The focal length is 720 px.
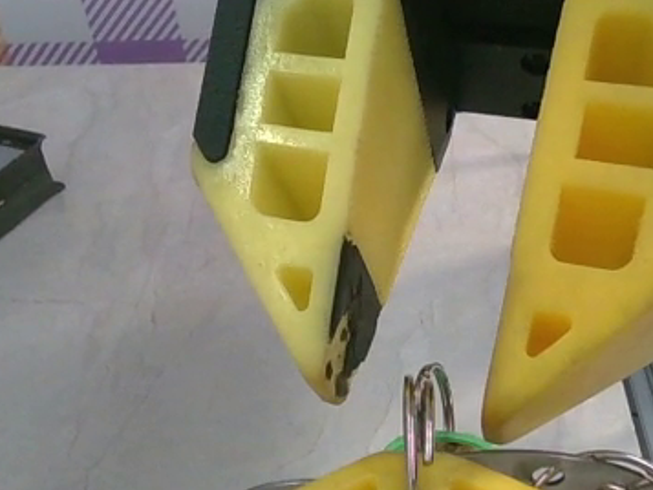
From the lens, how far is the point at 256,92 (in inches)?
4.16

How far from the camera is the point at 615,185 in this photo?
86 millimetres

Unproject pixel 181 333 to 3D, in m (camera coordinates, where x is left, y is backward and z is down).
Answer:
(0.076, -0.395, 0.047)

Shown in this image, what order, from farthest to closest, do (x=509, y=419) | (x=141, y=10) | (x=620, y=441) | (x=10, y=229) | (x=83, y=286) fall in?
(x=141, y=10) → (x=10, y=229) → (x=83, y=286) → (x=620, y=441) → (x=509, y=419)

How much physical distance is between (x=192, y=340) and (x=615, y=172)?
0.327m

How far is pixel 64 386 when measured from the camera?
375 mm

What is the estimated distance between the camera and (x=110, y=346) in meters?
0.393

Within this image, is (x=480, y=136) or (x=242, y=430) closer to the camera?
(x=242, y=430)

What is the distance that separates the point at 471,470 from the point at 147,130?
51.3 cm

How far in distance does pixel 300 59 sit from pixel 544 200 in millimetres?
41

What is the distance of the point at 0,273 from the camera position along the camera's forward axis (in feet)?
1.465

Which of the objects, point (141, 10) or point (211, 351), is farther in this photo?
point (141, 10)

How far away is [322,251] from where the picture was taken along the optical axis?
0.324 ft

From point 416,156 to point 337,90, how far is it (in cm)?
3.1

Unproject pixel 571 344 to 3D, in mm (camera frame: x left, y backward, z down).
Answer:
(-30, -86, 12)

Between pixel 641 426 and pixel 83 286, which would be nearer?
pixel 641 426

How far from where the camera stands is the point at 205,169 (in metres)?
0.107

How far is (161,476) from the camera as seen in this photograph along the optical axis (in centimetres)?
32.9

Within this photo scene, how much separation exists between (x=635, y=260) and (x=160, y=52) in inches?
27.58

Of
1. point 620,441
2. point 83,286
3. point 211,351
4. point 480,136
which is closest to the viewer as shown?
point 620,441

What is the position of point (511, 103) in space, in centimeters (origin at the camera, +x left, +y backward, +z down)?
(-4.0, -15.1, -3.1)

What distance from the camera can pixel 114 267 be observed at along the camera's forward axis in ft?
1.448

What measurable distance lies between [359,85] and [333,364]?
3.9 centimetres
